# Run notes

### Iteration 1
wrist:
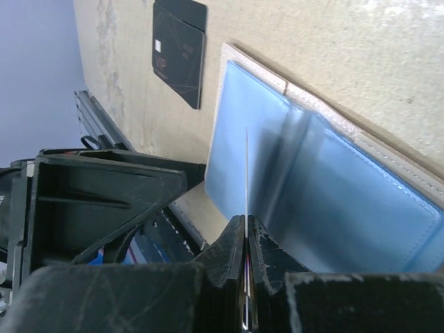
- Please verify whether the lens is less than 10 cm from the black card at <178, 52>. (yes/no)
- No.

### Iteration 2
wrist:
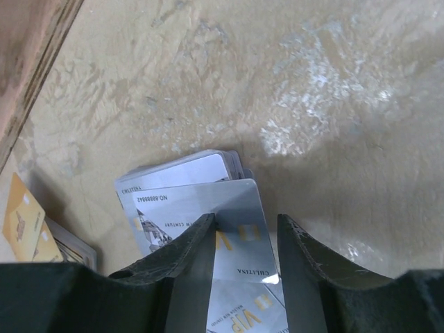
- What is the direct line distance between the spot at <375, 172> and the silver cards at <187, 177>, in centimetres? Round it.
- 9 cm.
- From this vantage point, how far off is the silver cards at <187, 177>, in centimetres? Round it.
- 16 cm.
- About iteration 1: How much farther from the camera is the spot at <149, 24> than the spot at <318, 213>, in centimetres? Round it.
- 13 cm.

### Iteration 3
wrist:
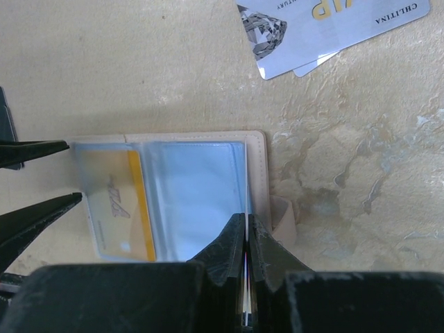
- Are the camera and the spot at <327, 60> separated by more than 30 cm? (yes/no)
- No.
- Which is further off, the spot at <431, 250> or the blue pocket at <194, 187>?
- The blue pocket at <194, 187>.
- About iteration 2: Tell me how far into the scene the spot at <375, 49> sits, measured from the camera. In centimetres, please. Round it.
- 11 cm.
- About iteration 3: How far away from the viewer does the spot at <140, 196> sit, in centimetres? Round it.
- 23 cm.
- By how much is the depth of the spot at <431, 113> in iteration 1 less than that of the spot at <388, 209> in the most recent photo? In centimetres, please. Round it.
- 7 cm.
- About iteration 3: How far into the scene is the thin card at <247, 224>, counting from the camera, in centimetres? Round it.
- 12 cm.
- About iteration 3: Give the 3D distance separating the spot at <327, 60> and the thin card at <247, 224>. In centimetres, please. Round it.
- 10 cm.
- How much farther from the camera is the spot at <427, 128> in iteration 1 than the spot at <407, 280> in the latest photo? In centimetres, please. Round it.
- 6 cm.
